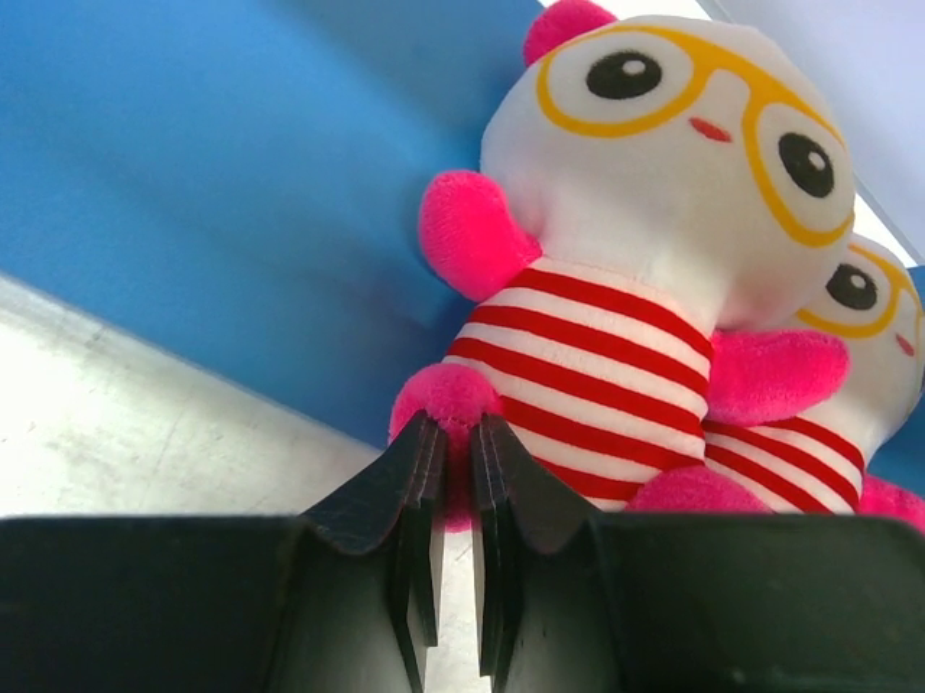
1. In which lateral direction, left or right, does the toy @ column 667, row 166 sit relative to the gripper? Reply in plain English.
From the hand's current position, the toy @ column 667, row 166 is to the right.
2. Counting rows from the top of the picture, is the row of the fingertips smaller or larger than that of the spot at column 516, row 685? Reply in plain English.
The row number is smaller for the fingertips.
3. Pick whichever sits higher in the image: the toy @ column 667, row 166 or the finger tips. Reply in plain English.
The toy @ column 667, row 166 is higher in the image.
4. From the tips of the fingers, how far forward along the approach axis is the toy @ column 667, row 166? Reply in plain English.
In the gripper's forward direction, the gap from the tips to the toy @ column 667, row 166 measures 0.060 m.
